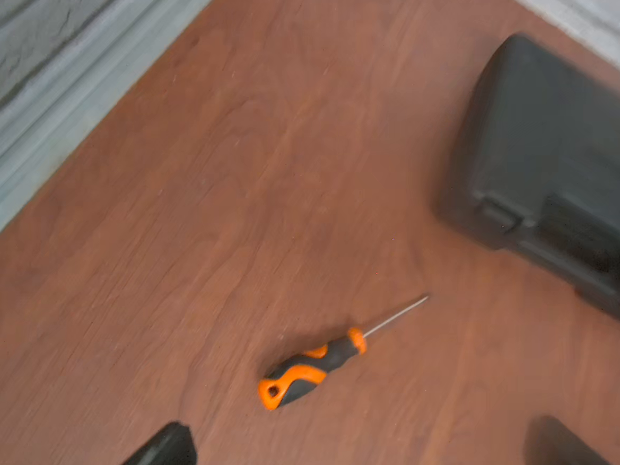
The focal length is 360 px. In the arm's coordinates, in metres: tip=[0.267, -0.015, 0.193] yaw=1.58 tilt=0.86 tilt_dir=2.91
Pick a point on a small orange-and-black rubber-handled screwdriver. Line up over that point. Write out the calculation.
Small orange-and-black rubber-handled screwdriver: pixel (299, 374)
Where the gripper would land: (300, 394)
Gap right in the picture ≈ -0.001 m
Gap up in the picture ≈ 0.012 m
Picture right, in the arm's axes = (cos(yaw), sin(yaw)) = (cos(1.58), sin(1.58)) = (-0.009, 1.000)
Picture up, in the arm's axes = (-sin(yaw), cos(yaw)) = (-1.000, -0.009)
Move = gap right × picture right + gap up × picture up = -0.001 × (-0.009, 1.000) + 0.012 × (-1.000, -0.009) = (-0.012, -0.001) m
Target = tip + move = (0.267, -0.015) + (-0.012, -0.001) = (0.255, -0.016) m
Distance to move = √((-0.012)² + (-0.001)²) = 0.012 m
Lined up before the move (within 0.02 m)? 0.012 < 0.02, so yes
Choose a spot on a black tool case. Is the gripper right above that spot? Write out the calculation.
Black tool case: pixel (575, 180)
Where the gripper would land: (300, 394)
Gap right in the picture ≈ 0.217 m
Gap up in the picture ≈ 0.155 m
Picture right, in the arm's axes = (cos(yaw), sin(yaw)) = (cos(1.58), sin(1.58)) = (-0.009, 1.000)
Picture up, in the arm's axes = (-sin(yaw), cos(yaw)) = (-1.000, -0.009)
Move = gap right × picture right + gap up × picture up = 0.217 × (-0.009, 1.000) + 0.155 × (-1.000, -0.009) = (-0.157, 0.216) m
Target = tip + move = (0.267, -0.015) + (-0.157, 0.216) = (0.110, 0.201) m
Distance to move = √((-0.157)² + 0.216²) = 0.267 m
Lined up (within 0.02 m)? 0.267 ≥ 0.02, so no
